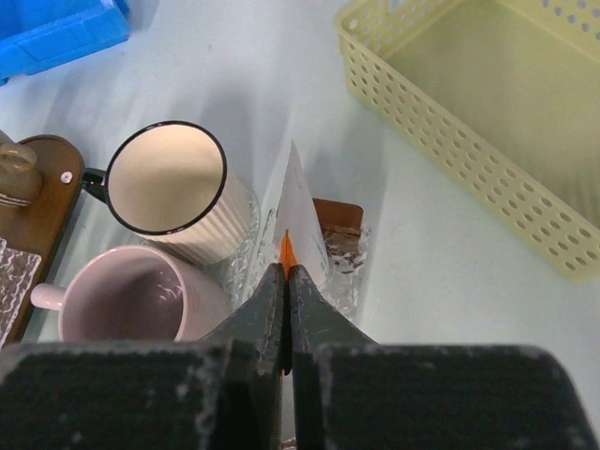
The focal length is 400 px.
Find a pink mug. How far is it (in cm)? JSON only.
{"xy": [137, 297], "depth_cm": 32.5}
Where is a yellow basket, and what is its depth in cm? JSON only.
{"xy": [526, 86], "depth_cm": 37.2}
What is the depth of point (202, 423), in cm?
3.0
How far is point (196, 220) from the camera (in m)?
0.263
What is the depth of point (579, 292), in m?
0.306
